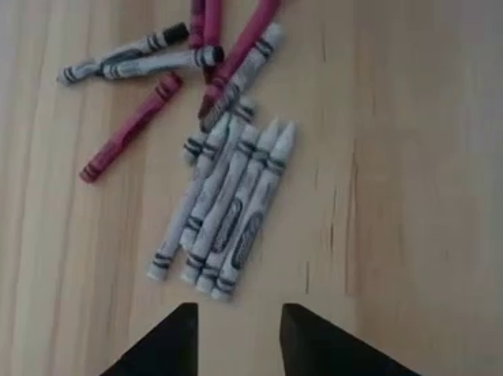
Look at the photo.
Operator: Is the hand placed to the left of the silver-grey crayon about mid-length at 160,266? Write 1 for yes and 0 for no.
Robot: 0
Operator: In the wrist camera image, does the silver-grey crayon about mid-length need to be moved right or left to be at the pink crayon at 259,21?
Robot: right
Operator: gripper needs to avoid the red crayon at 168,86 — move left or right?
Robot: right
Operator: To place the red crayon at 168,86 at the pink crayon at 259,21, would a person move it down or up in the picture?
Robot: up
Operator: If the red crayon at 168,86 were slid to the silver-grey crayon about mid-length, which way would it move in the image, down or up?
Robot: down
